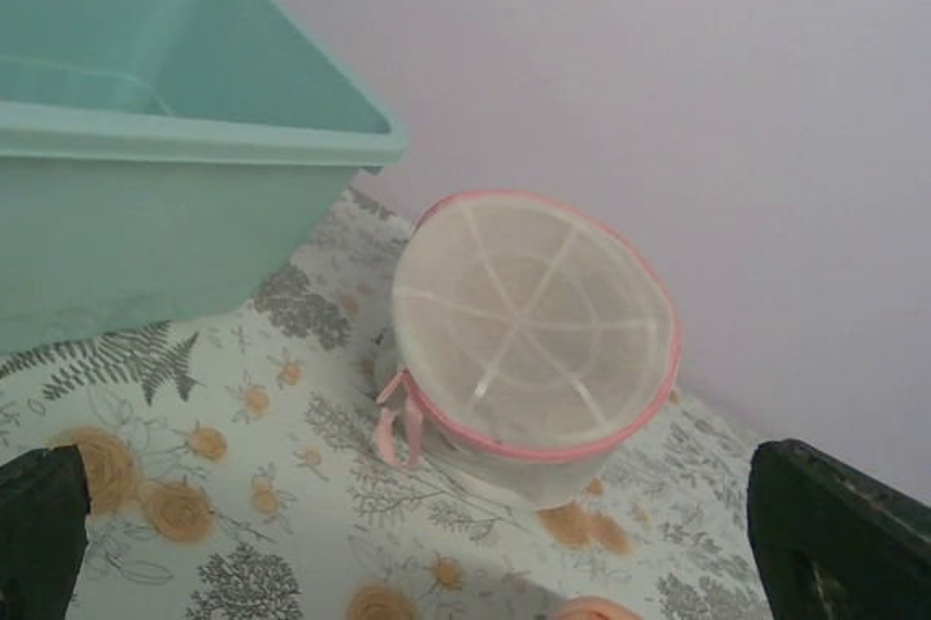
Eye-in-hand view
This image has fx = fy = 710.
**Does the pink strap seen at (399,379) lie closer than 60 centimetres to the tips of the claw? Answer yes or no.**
Yes.

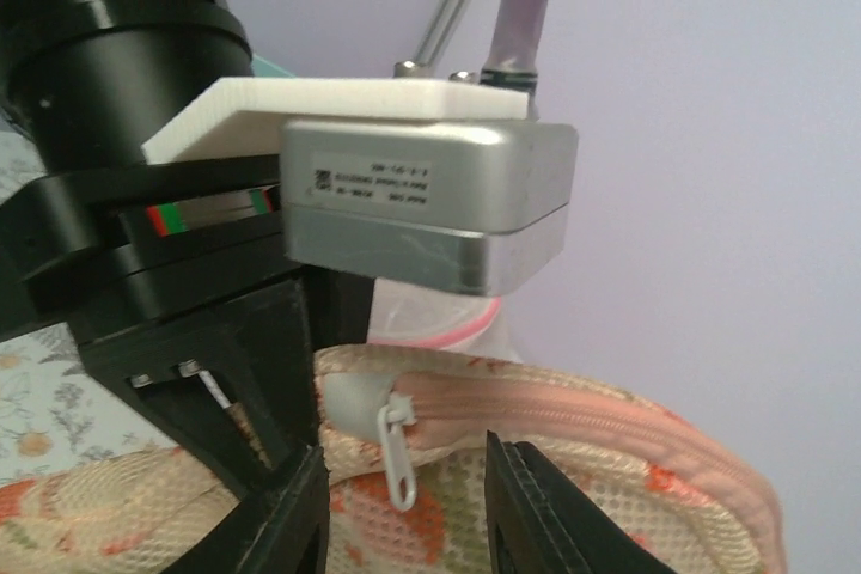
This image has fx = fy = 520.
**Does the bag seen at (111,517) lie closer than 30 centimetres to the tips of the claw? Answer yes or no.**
Yes.

